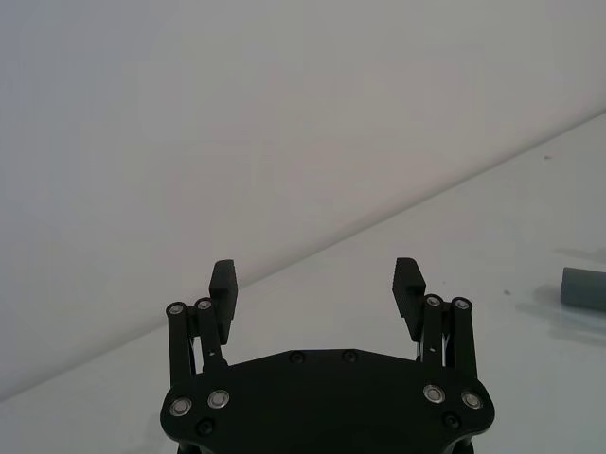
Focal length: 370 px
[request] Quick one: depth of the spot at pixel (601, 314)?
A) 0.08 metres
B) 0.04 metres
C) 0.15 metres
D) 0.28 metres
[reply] D)
